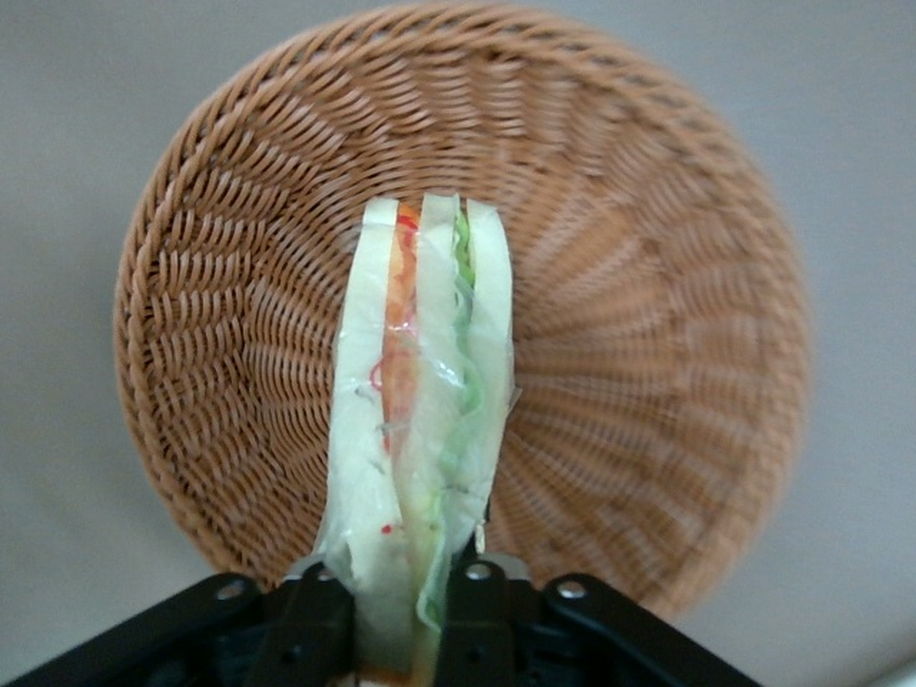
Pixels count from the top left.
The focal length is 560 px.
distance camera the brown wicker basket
About 10.1 inches.
